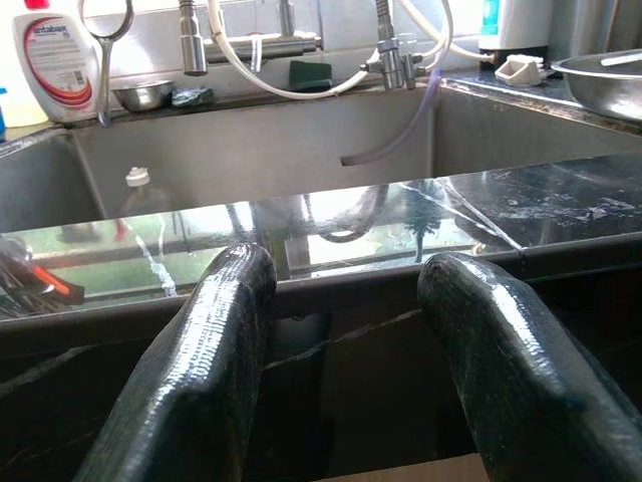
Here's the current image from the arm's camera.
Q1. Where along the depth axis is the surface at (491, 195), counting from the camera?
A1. 173mm

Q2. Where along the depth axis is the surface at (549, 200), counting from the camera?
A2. 163mm

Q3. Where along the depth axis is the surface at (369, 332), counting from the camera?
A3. 138mm

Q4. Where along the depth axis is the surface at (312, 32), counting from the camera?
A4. 565mm

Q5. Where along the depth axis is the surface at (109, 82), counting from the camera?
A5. 573mm

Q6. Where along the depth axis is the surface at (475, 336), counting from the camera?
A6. 75mm

